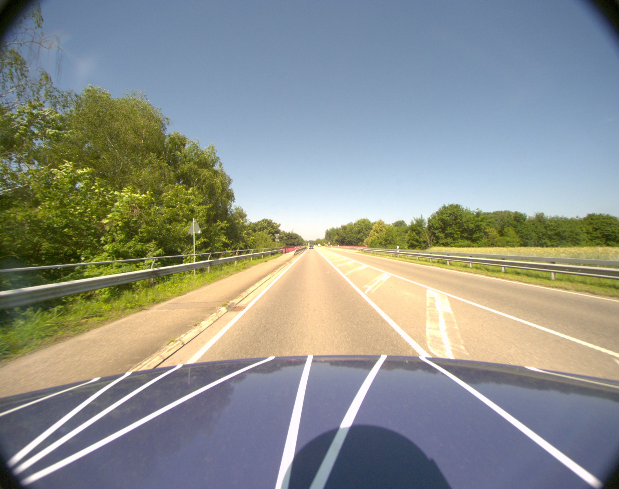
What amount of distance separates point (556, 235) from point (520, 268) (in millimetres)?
64175

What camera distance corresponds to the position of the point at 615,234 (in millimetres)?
55552

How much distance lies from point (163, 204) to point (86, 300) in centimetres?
736

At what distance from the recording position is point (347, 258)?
23154 mm

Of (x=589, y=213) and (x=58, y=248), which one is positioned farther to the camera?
(x=589, y=213)

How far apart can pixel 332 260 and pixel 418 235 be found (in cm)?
3184

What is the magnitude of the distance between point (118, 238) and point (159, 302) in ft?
13.9

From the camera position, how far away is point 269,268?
49.2ft

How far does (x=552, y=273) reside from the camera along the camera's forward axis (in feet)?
24.7

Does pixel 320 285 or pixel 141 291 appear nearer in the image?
pixel 141 291

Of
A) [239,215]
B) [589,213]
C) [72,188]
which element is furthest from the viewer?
[589,213]

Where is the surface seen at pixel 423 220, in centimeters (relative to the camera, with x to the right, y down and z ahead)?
(2355, -547, 4527)

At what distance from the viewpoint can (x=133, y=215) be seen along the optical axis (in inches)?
337

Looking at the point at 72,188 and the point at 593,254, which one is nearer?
the point at 72,188

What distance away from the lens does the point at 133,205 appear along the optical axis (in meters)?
8.50

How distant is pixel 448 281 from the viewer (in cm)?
900

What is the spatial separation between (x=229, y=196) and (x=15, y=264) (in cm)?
1445

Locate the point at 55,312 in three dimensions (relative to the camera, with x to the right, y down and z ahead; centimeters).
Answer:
(-564, 145, 481)

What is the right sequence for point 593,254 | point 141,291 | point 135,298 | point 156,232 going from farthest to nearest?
point 593,254
point 156,232
point 141,291
point 135,298

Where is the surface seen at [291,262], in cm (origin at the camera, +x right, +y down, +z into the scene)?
(-179, 148, 2021)

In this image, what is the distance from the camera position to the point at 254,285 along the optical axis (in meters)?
8.81

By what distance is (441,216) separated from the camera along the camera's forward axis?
4340 centimetres

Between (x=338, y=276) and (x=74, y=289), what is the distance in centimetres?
931
